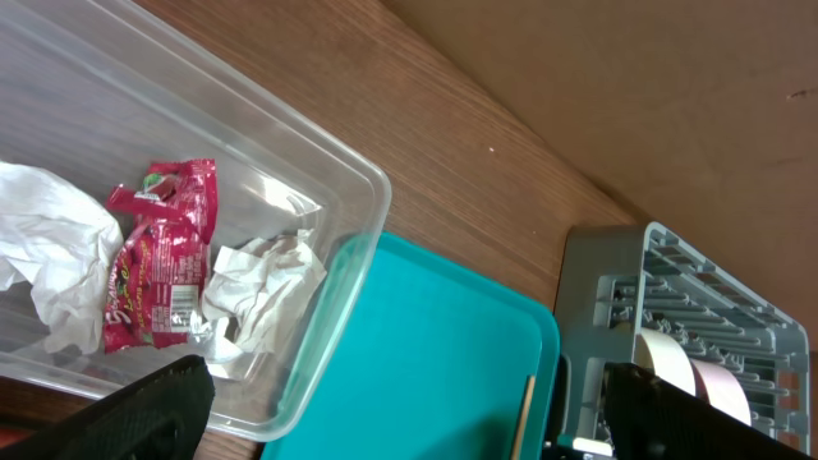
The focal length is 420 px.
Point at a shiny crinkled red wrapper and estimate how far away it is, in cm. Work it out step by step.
Pixel: (161, 256)
Edge pixels: (156, 347), (164, 162)
Size in the image = √((164 - 156)² + (347 - 162)²) = 185 px
Real size ≈ 12.6 cm
Distance from the camera = focal length × real size / size in the image = 420 × 12.6 / 185 = 28.6 cm
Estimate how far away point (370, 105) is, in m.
0.415
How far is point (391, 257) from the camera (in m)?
0.404
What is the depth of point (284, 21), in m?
0.379
